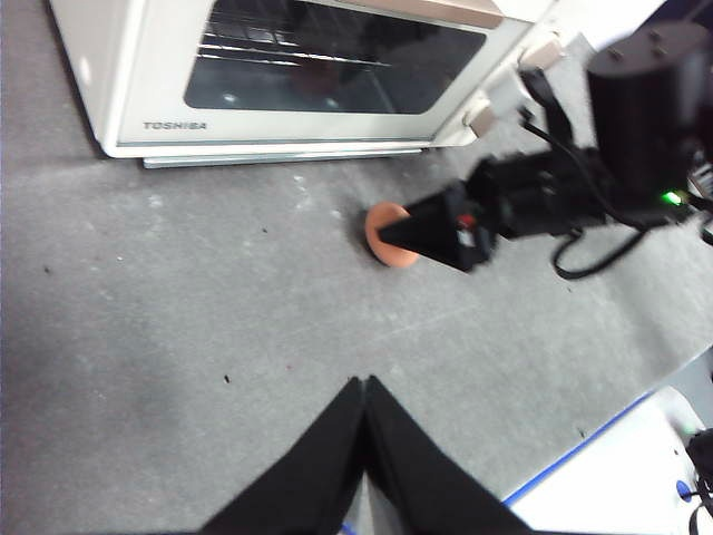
range to the oven near (x=157, y=106):
12 inches
greater camera distance (pixel (x=403, y=93), pixel (x=273, y=400)):
pixel (x=403, y=93)
farther from viewpoint the egg near (x=377, y=221) vs pixel (x=429, y=135):
pixel (x=429, y=135)
